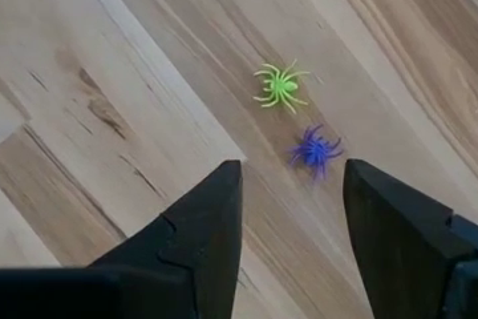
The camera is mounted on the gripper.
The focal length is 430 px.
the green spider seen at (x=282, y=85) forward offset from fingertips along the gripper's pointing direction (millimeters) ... 151
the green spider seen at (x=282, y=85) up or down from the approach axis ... down
